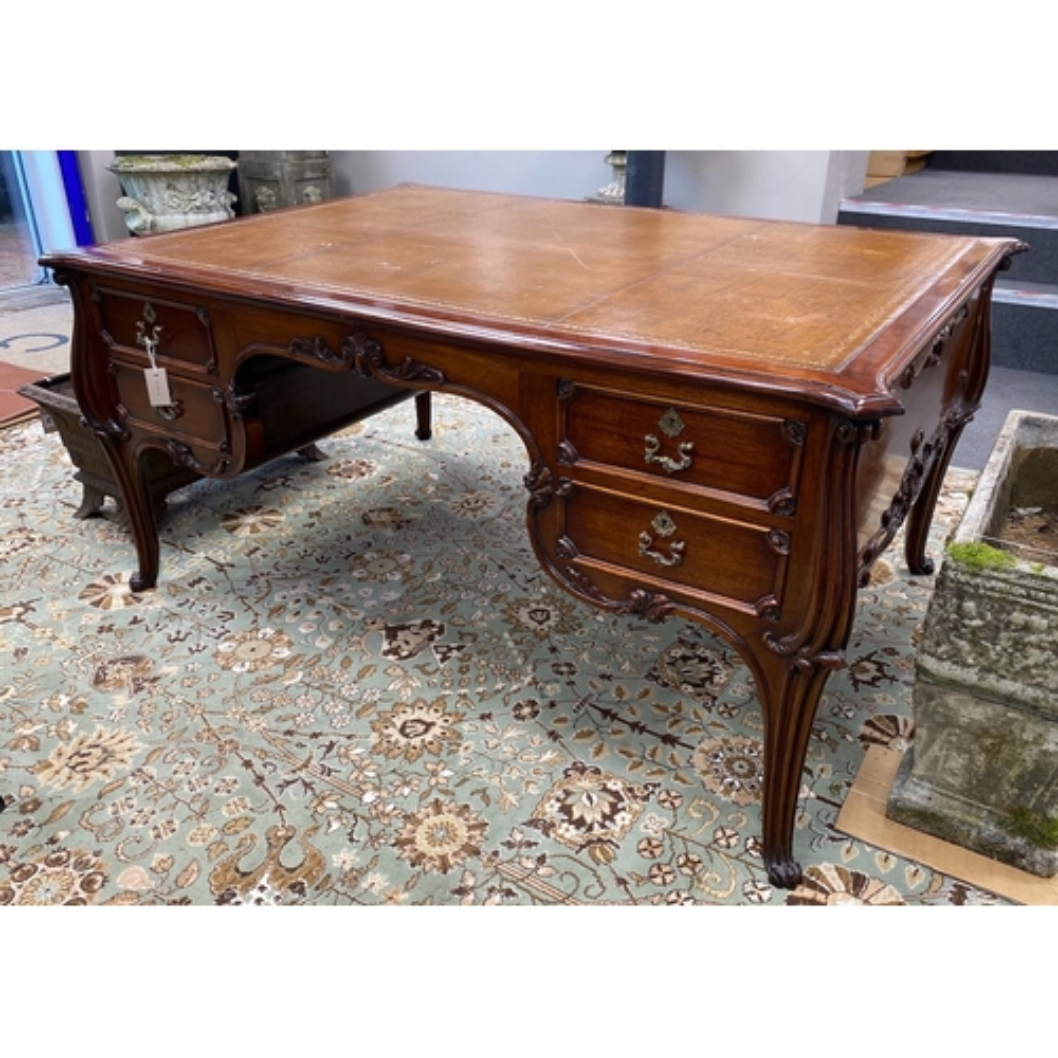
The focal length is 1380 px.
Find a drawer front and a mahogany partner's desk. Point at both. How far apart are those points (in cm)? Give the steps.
Drawer front: at (684, 443), depth ≈ 216.9 cm
Mahogany partner's desk: at (602, 381), depth ≈ 218.9 cm
Gap in the image plane ≈ 16.2 cm
Depth gap = 218.9 − 216.9 = 2.0 cm
Straight-line distance = √(gap in the image plane² + depth gap²) = √(16.2² + 2.0²) = 16.3 cm
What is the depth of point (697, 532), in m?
2.222
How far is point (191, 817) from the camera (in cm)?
248.5
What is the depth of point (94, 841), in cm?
243.7
